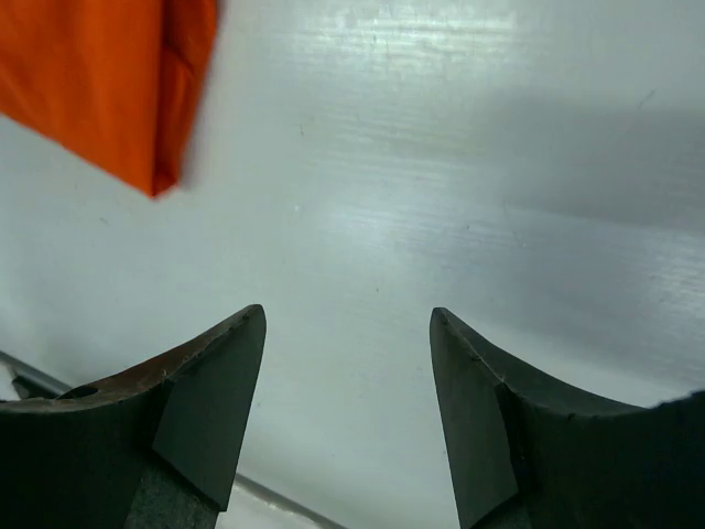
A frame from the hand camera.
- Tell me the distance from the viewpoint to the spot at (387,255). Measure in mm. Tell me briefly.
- The distance between the lens and the spot at (387,255) is 215 millimetres.
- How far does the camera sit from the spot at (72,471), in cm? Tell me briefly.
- Relative to the camera, the spot at (72,471) sits at a depth of 5.5 centimetres.
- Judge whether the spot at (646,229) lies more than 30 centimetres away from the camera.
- nope
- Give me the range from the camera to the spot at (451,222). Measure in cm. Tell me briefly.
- From the lens, the spot at (451,222) is about 19.2 centimetres away.
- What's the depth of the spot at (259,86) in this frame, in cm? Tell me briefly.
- Along the camera's viewing axis, the spot at (259,86) is 20.5 centimetres out.
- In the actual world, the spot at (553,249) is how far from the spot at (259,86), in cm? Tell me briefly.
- Taking depth into account, the spot at (553,249) and the spot at (259,86) are 15.2 centimetres apart.
